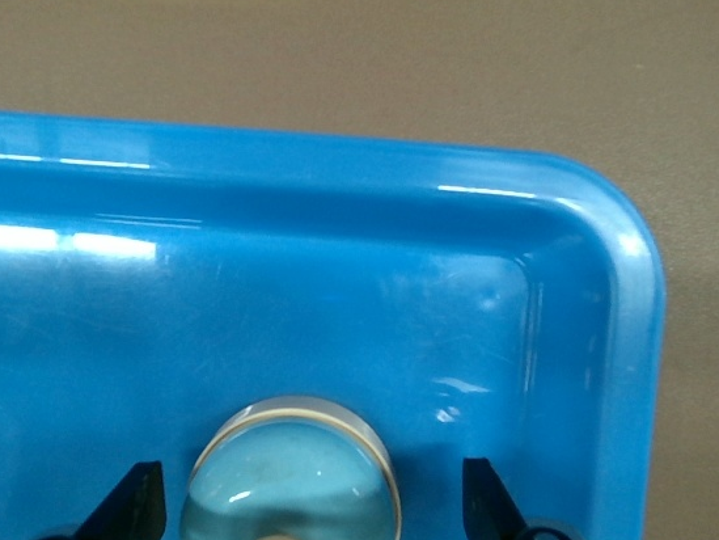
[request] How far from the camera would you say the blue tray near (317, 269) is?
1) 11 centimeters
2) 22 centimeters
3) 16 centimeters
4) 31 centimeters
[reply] 3) 16 centimeters
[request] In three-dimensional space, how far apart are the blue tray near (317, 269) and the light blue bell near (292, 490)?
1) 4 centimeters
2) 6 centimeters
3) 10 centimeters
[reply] 2) 6 centimeters
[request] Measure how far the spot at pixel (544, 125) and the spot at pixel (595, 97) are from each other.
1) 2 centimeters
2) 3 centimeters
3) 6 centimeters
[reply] 1) 2 centimeters
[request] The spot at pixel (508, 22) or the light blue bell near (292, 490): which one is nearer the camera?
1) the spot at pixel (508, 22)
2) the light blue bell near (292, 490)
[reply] 2) the light blue bell near (292, 490)
